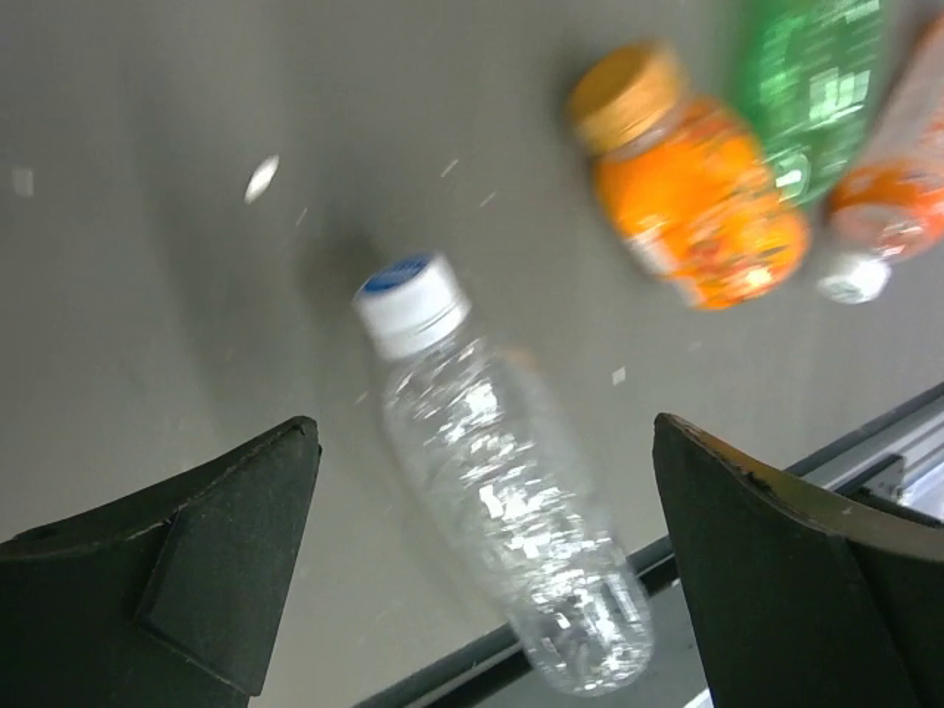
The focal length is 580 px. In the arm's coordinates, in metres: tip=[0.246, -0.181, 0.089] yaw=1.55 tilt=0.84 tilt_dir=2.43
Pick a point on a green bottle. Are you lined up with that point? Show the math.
Green bottle: pixel (807, 67)
Where the gripper would land if it went straight down: (391, 379)
Offset right in the image ≈ 0.206 m
Offset up in the image ≈ 0.115 m
Image right, in the arm's axes = (cos(yaw), sin(yaw)) = (cos(1.55), sin(1.55)) = (0.021, 1.000)
Image up, in the arm's axes = (-sin(yaw), cos(yaw)) = (-1.000, 0.021)
Move = offset right · image right + offset up · image up = 0.206 · (0.021, 1.000) + 0.115 · (-1.000, 0.021) = (-0.111, 0.208) m
Goal = tip + move = (0.246, -0.181) + (-0.111, 0.208) = (0.135, 0.027) m
Distance to move = √((-0.111)² + 0.208²) = 0.236 m
Lined up (within 0.02 m)? 0.236 ≥ 0.02, so no
